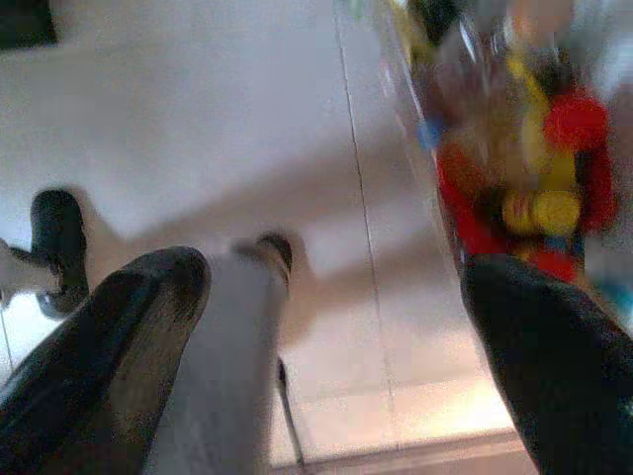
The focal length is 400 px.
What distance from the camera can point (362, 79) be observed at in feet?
1.953

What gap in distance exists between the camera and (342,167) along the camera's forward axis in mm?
615

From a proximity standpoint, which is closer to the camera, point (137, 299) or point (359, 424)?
point (137, 299)

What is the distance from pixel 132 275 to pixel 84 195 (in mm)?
629

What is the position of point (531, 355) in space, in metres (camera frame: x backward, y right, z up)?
(-0.076, 0.041, -0.023)

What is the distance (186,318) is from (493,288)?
69 millimetres

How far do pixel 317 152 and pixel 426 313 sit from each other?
31.5 cm

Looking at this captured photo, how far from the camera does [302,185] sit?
621 millimetres

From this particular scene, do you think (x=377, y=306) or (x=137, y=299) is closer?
(x=137, y=299)

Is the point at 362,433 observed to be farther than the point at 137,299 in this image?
Yes

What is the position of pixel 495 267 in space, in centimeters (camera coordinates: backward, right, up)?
(-8.9, 4.0, -0.8)

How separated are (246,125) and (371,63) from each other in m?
0.207

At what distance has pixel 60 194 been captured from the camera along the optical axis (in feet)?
2.016

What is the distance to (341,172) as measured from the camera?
2.022 ft

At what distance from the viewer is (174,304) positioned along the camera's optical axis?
8.2 centimetres

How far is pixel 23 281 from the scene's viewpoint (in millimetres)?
525

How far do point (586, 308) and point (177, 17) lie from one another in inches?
26.08

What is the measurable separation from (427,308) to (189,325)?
61.1cm

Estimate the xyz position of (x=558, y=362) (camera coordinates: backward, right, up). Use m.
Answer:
(-0.070, 0.043, -0.023)

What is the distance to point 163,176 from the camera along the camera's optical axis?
611mm

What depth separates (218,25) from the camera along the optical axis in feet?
1.926
